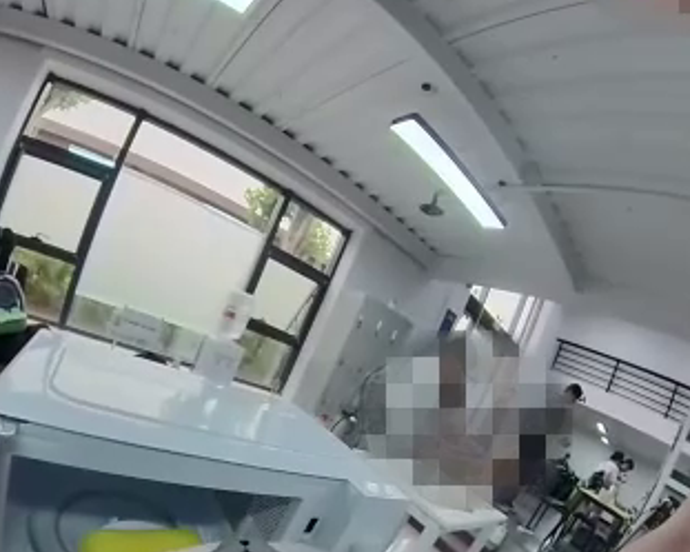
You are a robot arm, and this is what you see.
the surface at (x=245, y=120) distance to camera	10.0 ft
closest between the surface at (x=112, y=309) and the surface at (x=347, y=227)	the surface at (x=112, y=309)
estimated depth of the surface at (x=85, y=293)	8.1 ft
